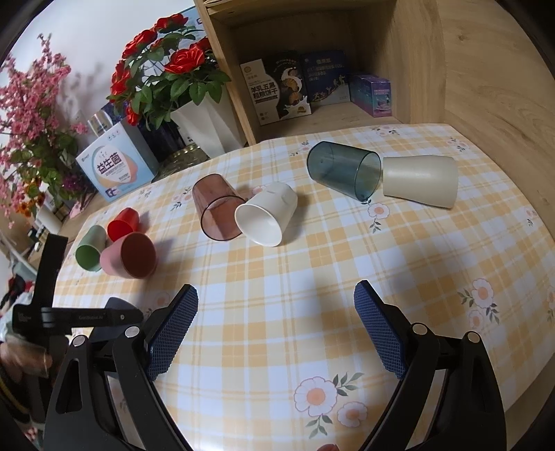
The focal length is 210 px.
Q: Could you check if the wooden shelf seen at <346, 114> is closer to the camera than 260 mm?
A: no
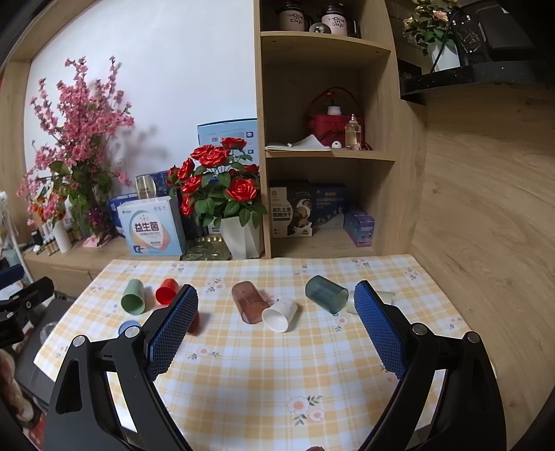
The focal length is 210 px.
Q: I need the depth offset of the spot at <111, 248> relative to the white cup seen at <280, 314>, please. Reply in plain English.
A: by 456 mm
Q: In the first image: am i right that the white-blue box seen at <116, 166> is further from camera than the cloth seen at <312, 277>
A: yes
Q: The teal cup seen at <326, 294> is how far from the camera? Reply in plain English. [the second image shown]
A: 477 mm from the camera.
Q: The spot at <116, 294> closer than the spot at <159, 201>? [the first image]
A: yes
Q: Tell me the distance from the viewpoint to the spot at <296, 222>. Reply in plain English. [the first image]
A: Around 288 mm.
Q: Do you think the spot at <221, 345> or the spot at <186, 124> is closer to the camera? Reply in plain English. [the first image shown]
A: The spot at <221, 345> is closer to the camera.
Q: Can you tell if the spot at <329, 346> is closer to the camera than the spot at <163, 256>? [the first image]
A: yes
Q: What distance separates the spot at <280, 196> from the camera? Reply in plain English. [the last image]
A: It's about 838 mm away.
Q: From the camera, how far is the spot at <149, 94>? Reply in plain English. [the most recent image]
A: 777 mm, roughly.
